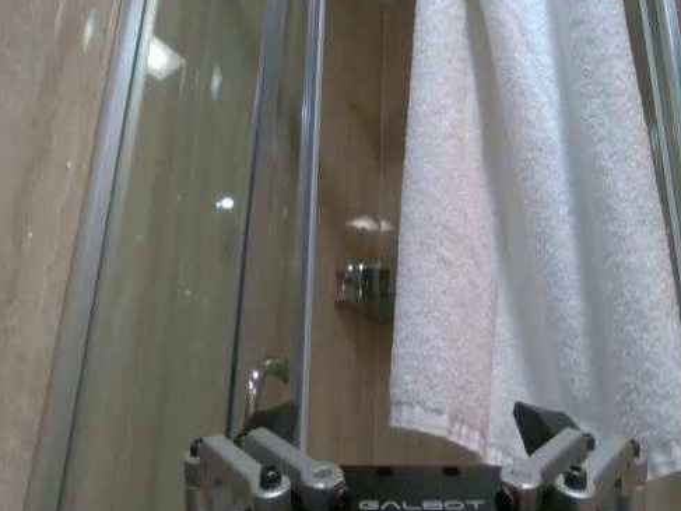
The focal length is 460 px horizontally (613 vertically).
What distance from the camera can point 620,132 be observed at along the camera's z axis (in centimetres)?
33.4

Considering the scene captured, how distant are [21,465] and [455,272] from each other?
669 millimetres

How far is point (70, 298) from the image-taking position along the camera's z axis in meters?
0.76

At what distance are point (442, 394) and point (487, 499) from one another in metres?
0.23

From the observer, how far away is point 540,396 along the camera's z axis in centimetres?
38.4

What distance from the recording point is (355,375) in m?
1.32

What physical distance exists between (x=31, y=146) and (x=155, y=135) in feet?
0.64

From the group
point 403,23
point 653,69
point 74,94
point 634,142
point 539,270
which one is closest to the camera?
point 634,142

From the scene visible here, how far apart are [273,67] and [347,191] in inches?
31.86

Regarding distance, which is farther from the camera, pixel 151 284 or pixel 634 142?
pixel 151 284

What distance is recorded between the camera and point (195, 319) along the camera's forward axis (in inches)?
34.53

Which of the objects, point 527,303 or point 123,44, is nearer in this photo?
point 527,303

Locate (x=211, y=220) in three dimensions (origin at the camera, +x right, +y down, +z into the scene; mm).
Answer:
(-259, -53, 949)

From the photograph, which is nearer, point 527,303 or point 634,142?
point 634,142

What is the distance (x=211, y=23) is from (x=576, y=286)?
91.9 cm

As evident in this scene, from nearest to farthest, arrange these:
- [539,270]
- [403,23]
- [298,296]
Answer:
[539,270], [298,296], [403,23]

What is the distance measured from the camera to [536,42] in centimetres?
42.5

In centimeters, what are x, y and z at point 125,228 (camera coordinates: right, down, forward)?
(-36.8, -3.4, 81.5)

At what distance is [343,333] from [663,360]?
3.429 ft

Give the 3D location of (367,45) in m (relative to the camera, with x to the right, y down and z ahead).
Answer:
(0.095, -0.554, 1.603)

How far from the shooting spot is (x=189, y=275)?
89.5 centimetres

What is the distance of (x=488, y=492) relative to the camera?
0.12m

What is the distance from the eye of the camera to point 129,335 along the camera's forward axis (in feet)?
2.59
